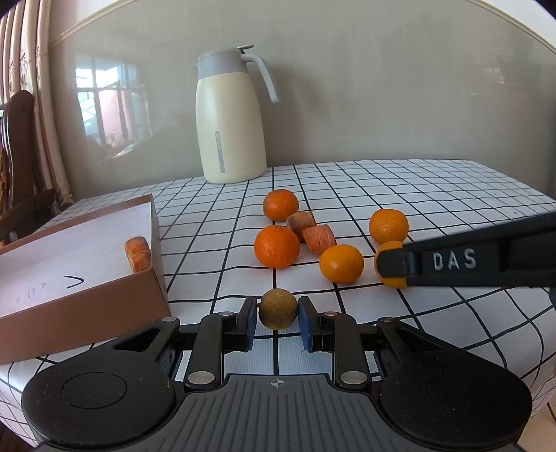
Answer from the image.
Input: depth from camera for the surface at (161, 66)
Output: 48.4 centimetres.
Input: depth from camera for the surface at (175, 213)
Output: 38.1 centimetres.
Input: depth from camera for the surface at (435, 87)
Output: 50.1 centimetres.
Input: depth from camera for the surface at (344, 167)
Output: 52.2 centimetres.
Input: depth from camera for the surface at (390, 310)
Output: 16.4 centimetres.
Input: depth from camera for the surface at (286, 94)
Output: 53.0 centimetres.
